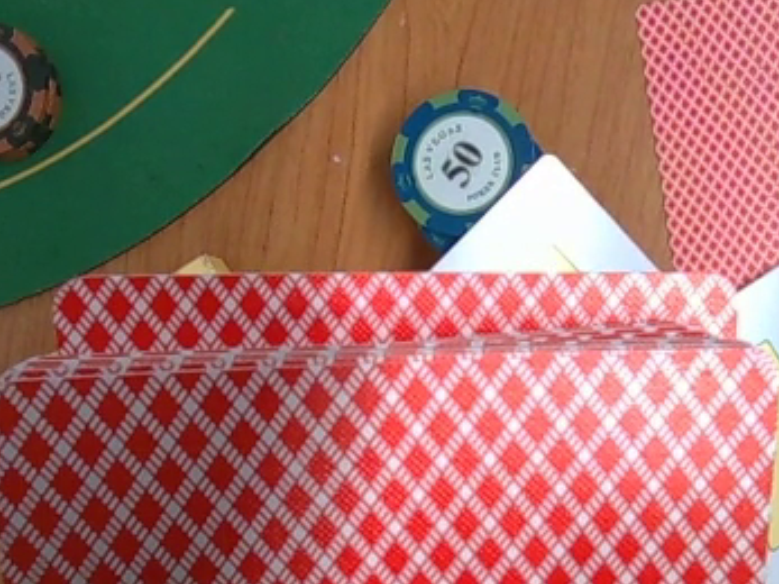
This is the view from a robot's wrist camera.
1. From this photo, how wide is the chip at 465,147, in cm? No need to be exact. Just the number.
4
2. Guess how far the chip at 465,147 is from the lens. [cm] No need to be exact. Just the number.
24
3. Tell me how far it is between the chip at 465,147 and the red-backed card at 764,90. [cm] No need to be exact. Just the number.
9
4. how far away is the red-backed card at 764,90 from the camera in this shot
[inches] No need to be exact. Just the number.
10
